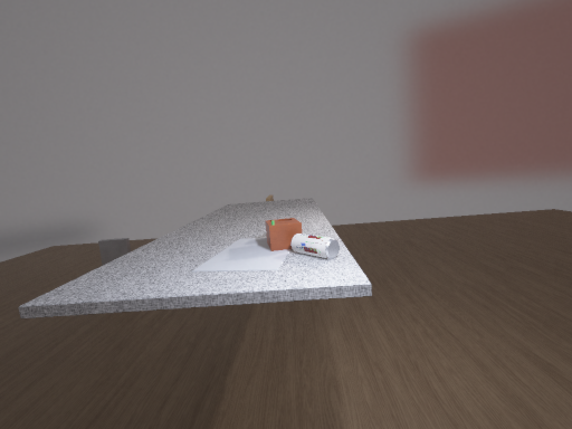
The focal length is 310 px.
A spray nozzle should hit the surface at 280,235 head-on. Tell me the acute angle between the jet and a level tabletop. about 0°
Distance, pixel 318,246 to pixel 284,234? about 15.1 cm
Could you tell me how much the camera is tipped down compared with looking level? about 8°
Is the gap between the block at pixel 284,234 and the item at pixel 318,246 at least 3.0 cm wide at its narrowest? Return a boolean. false
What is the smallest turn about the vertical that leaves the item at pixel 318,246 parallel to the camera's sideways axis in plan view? about 48°
